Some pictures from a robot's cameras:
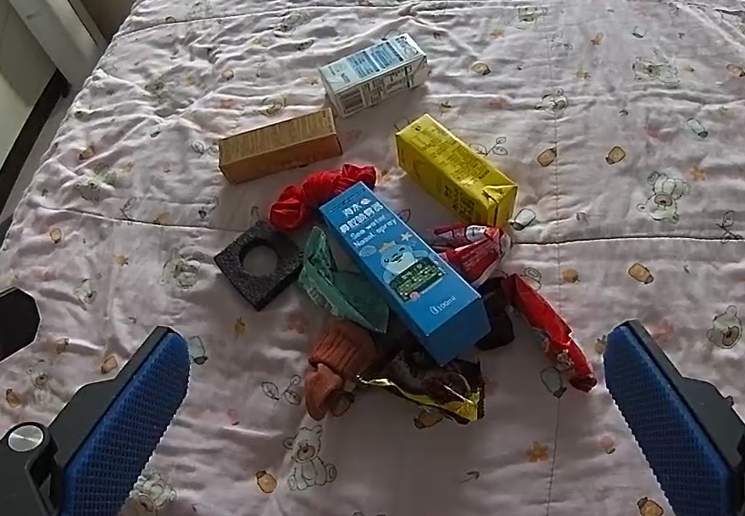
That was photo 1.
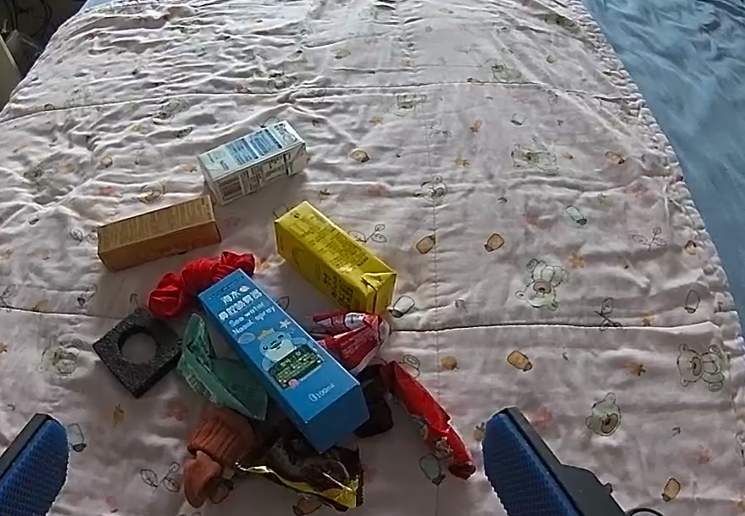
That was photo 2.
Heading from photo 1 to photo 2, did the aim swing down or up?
up

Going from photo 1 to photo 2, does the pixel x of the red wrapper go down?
yes

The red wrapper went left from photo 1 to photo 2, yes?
yes

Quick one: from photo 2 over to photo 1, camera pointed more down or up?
down

